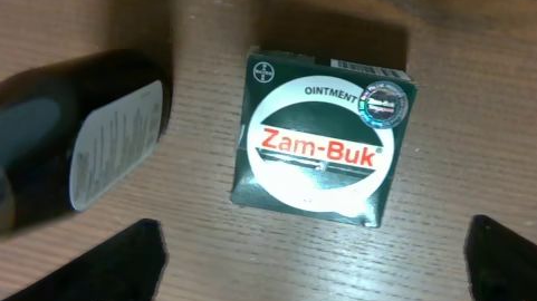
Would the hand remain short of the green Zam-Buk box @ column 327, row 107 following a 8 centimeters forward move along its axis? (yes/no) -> No
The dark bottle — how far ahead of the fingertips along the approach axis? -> 1.3 centimeters
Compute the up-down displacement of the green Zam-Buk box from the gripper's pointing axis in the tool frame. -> Up by 1.4 centimeters
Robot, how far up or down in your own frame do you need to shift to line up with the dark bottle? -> Up by 2.2 centimeters
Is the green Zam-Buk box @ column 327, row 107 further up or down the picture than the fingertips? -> Up
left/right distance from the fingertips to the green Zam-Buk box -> Right by 0.9 centimeters
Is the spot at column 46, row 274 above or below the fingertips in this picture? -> Below
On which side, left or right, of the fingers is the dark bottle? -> Left
